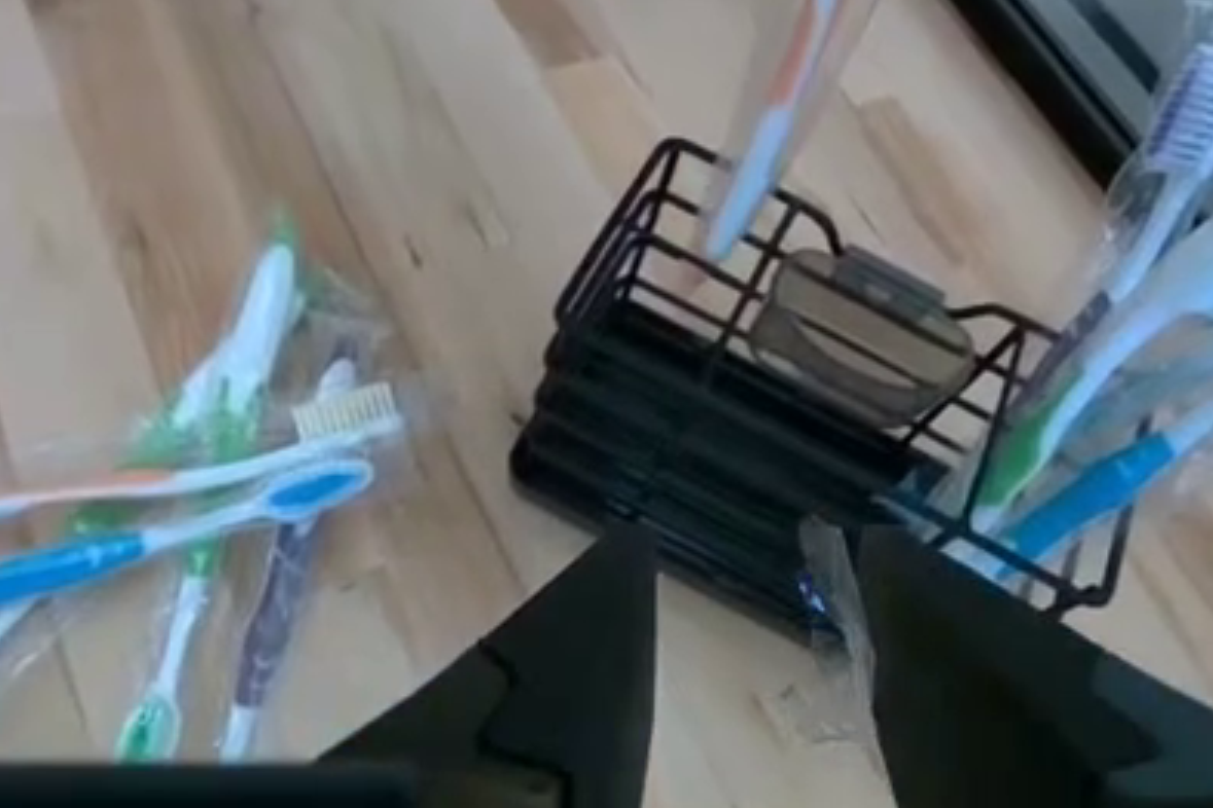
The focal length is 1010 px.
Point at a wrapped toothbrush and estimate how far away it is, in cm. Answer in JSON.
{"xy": [779, 60], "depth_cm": 20.5}
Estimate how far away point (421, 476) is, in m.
0.322
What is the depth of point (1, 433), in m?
0.298
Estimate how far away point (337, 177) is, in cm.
37.1
